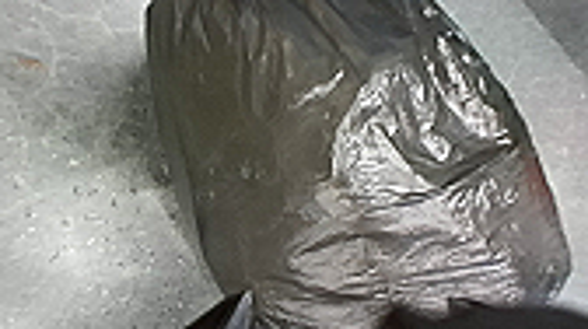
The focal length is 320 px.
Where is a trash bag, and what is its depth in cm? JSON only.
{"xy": [264, 159], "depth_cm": 16.4}
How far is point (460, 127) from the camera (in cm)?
17.9
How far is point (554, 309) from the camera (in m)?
0.078
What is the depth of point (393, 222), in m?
0.156
